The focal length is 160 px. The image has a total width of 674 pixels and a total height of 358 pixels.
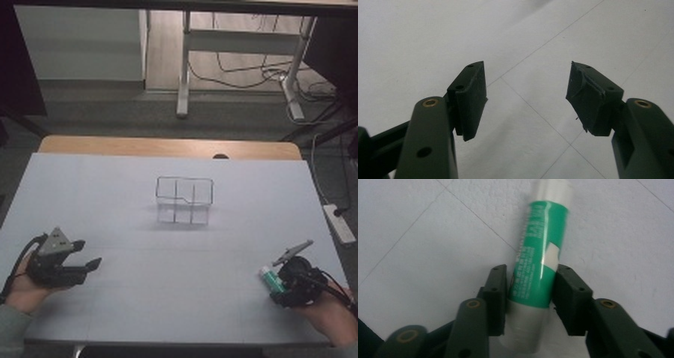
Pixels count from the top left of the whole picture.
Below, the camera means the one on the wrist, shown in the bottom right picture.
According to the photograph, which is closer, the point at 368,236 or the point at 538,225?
the point at 538,225

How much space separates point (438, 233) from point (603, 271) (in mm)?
122

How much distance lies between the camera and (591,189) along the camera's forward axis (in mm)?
115

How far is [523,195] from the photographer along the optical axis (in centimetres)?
11.5

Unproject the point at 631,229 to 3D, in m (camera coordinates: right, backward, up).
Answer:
(0.084, -0.116, 0.028)

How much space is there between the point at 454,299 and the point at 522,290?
2.39 inches

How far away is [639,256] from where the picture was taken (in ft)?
0.381

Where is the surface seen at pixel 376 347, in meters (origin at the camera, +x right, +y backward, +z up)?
(-0.102, -0.118, -0.058)

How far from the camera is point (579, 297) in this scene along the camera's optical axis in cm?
6.9

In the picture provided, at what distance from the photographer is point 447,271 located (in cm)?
11.7

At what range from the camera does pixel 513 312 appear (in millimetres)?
82

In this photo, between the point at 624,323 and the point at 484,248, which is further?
the point at 484,248

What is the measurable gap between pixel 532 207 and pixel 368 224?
0.388 ft

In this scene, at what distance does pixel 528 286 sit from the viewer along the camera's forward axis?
8.0 centimetres

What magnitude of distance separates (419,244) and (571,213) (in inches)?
4.38

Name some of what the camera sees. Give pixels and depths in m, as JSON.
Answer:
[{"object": "green tube", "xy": [537, 271], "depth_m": 0.080}]

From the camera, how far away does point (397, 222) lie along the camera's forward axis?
115 mm

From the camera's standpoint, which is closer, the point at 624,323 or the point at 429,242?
the point at 624,323
